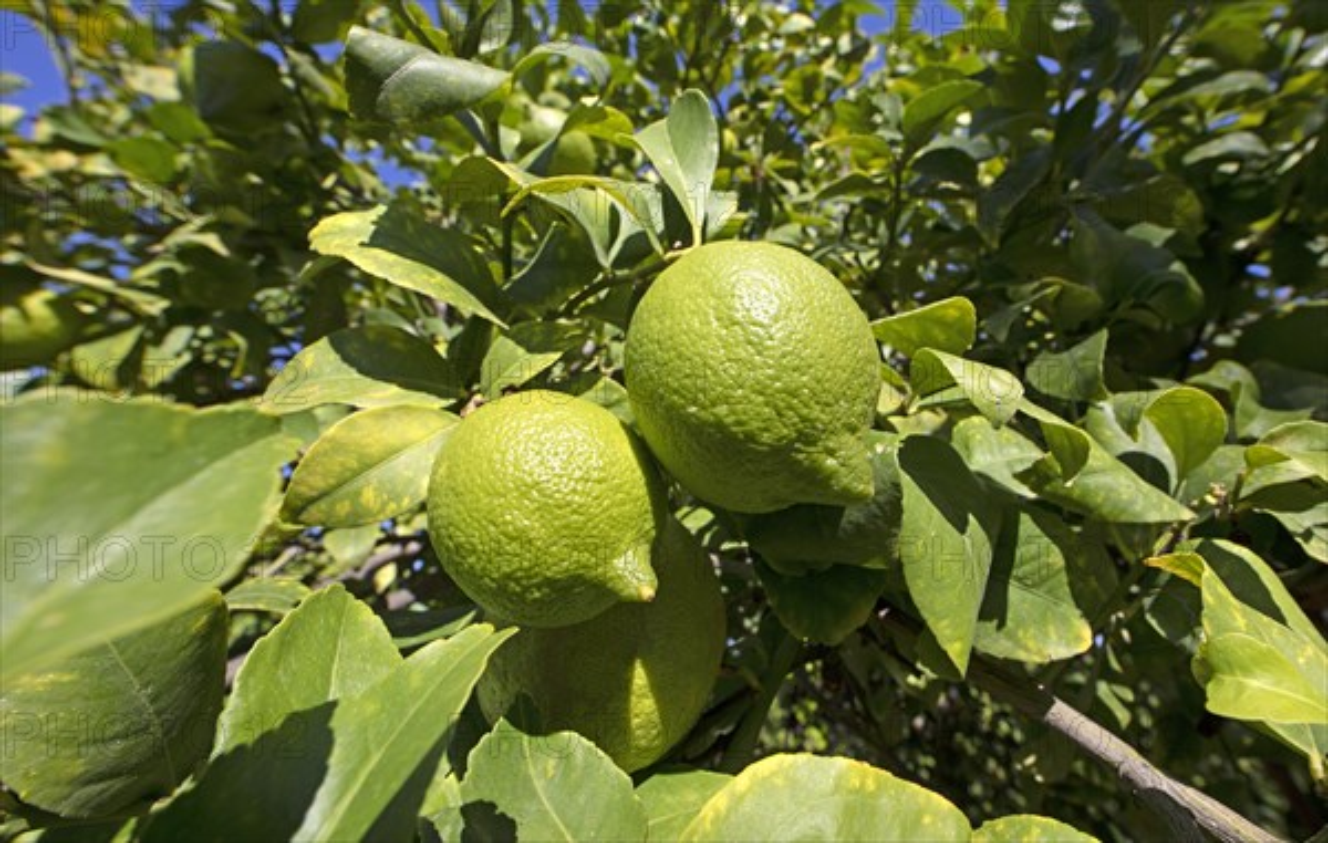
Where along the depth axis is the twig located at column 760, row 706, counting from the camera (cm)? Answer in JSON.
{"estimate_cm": 35.7}
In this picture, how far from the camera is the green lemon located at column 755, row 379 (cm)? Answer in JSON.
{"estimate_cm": 26.0}
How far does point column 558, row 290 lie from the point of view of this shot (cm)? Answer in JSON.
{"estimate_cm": 33.9}
